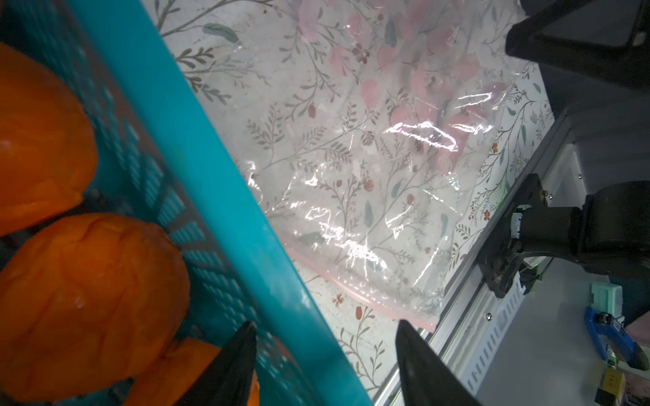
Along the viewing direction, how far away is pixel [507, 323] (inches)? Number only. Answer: 13
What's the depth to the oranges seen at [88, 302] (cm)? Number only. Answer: 9
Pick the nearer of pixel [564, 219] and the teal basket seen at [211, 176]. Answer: teal basket seen at [211, 176]
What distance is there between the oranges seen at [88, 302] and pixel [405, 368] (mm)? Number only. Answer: 126
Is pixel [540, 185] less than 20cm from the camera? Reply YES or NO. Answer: NO.
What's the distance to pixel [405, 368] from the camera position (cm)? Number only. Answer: 8
